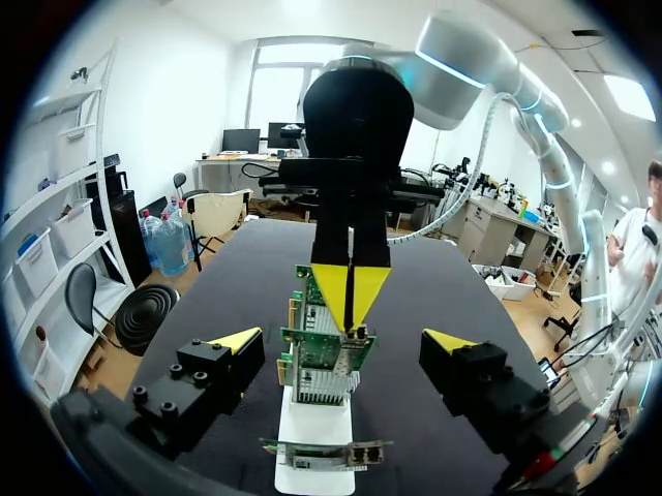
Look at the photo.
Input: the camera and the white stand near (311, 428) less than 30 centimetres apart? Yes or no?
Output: Yes
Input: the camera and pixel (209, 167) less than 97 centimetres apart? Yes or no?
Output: No
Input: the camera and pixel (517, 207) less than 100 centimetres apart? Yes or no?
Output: No
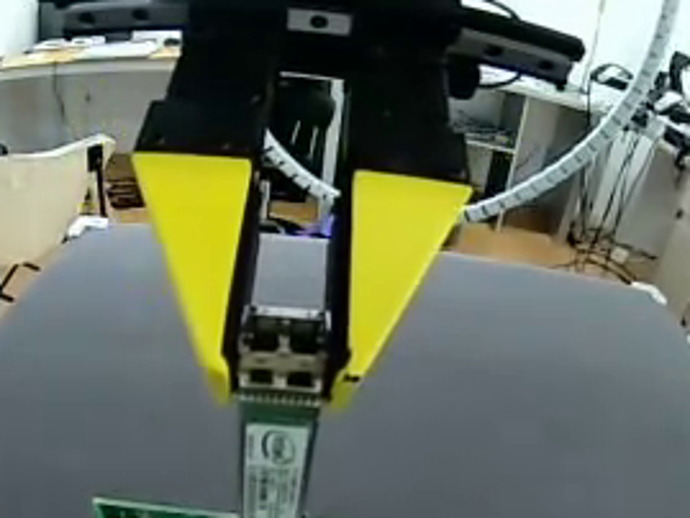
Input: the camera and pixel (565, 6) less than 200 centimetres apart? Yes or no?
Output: No
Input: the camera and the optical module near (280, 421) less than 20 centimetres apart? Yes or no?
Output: Yes
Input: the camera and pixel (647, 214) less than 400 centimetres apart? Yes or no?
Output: Yes
